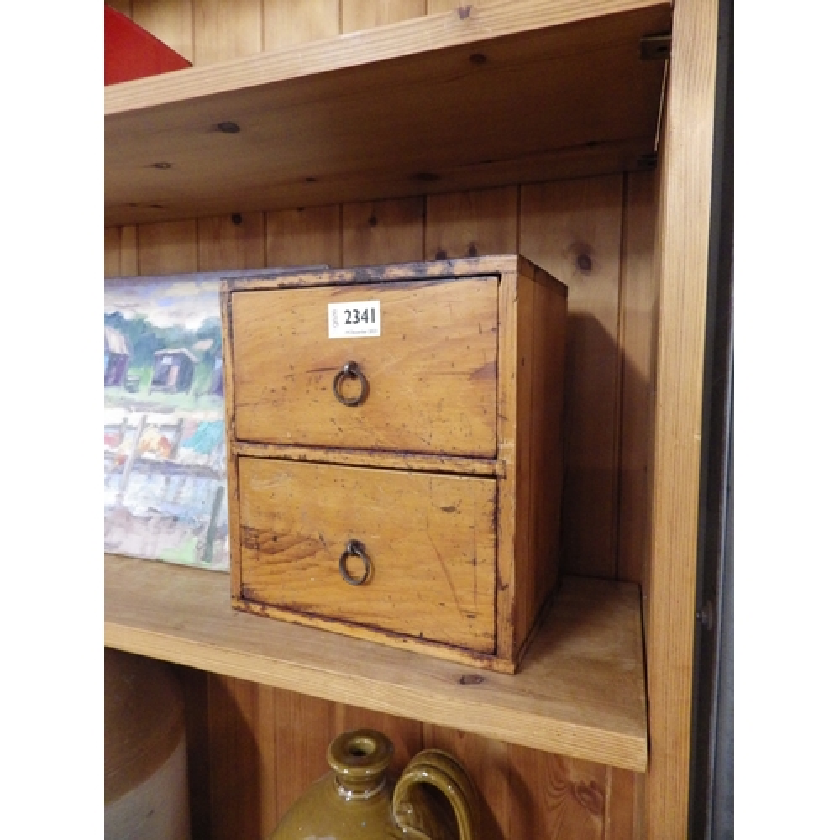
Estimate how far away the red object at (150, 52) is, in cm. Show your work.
Edge pixels: (103, 63), (190, 63)
Real size ≈ 10.4 cm
Apparent size = 190 − 103 = 87 px
Focal length ≈ 600 px
Depth = focal length × real size ÷ apparent size = 600 × 10.4 ÷ 87 = 71.7 cm
